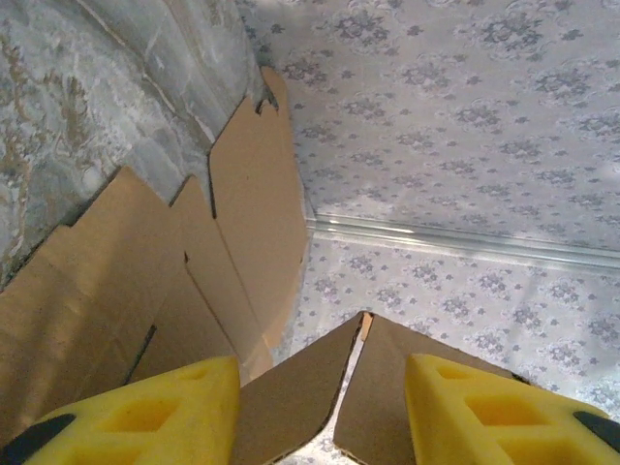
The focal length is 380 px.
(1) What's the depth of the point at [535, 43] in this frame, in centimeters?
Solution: 32.9 centimeters.
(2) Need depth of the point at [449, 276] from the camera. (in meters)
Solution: 0.760 meters.
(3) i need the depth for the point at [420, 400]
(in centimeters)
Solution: 8.0 centimeters.
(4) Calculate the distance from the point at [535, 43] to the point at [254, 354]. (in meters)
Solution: 0.437 meters.
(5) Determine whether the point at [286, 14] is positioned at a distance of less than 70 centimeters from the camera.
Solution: Yes.
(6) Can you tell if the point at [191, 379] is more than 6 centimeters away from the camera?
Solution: Yes.
